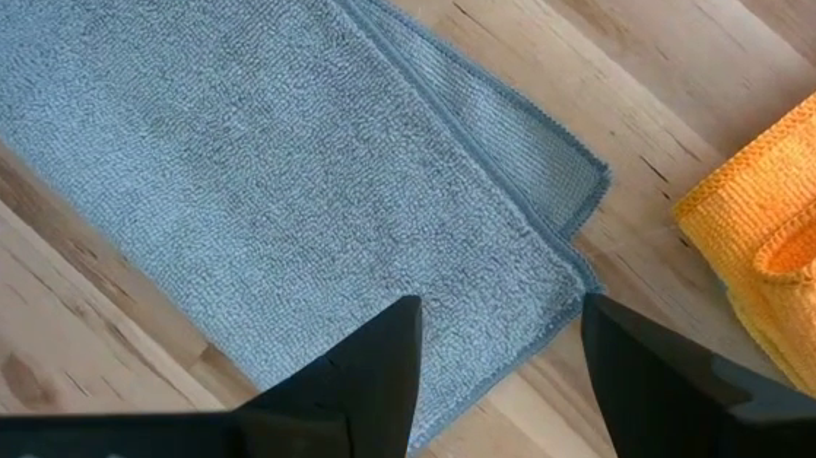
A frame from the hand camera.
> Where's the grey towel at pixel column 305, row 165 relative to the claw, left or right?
Left, as far as I can tell.
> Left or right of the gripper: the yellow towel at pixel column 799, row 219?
Right.
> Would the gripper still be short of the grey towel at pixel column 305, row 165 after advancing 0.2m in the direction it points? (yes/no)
No.
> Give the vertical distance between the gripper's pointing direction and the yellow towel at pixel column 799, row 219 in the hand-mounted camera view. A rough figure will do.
Around 0.01m up, I think.
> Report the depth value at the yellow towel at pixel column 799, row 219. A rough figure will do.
Close to 0.14m.
